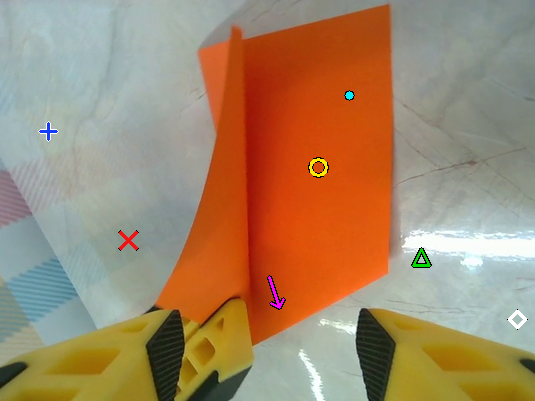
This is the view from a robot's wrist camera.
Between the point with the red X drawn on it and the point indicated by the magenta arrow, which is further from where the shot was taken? The point with the red X drawn on it
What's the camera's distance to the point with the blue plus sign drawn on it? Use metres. 0.333 m
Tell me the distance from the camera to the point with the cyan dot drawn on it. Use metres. 0.122 m
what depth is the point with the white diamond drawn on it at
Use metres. 0.120 m
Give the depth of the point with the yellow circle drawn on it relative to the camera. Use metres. 0.140 m
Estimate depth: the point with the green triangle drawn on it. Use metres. 0.134 m
